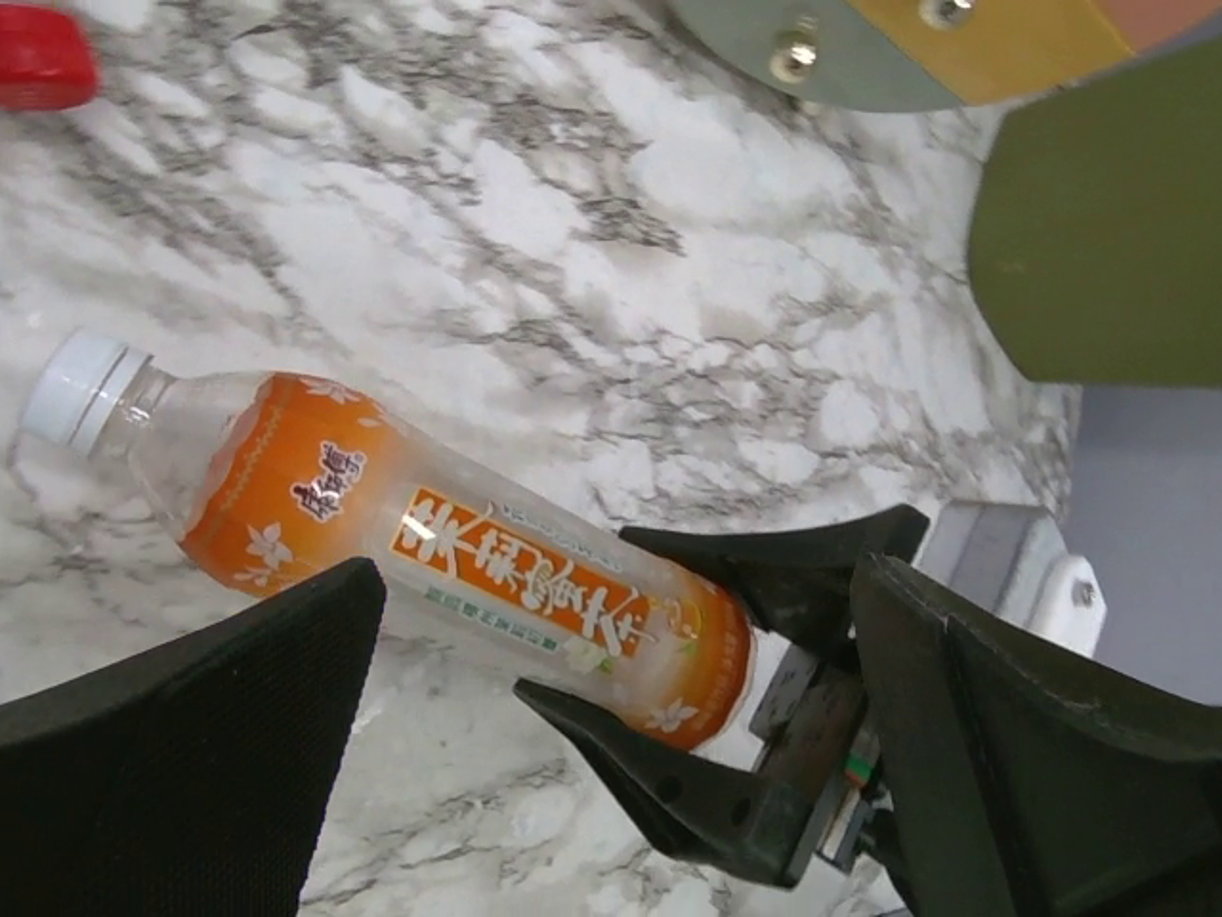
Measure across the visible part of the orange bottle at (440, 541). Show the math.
Real size ≈ 21.6 cm
Edge pixels: (31, 394), (751, 653)
Apparent size = √((751 - 31)² + (653 - 394)²) = 765 px
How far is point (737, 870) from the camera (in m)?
0.214
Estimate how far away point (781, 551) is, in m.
0.273
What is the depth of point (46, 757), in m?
0.067
